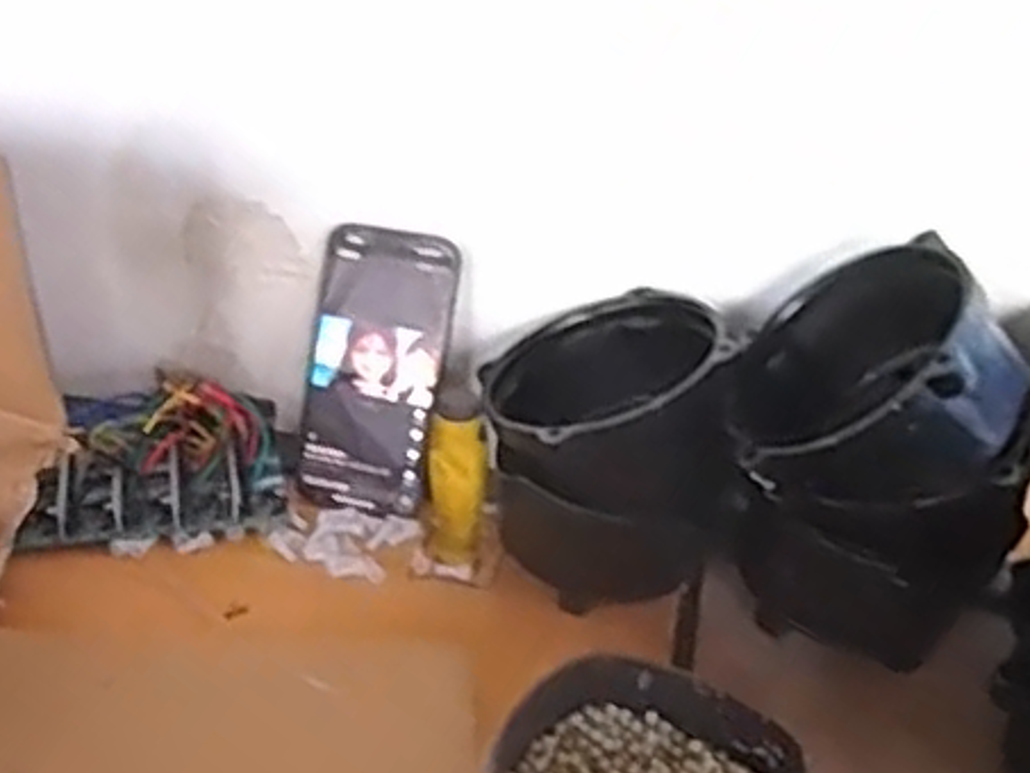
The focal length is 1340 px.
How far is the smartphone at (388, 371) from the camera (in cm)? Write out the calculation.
Edges: (397, 229), (354, 511)
Physical size across the line of sight ≈ 16.5 cm
Size in pixels = √((397 − 354)² + (511 − 229)²) = 285 px
Distance = focal length × physical size ÷ size in pixels = 1340 × 16.5 ÷ 285 = 77.6 cm
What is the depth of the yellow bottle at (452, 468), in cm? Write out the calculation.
Edges: (460, 382), (456, 575)
Physical size across the line of sight ≈ 10.4 cm
Size in pixels = √((460 − 456)² + (575 − 382)²) = 193 px
Distance = focal length × physical size ÷ size in pixels = 1340 × 10.4 ÷ 193 = 72.2 cm
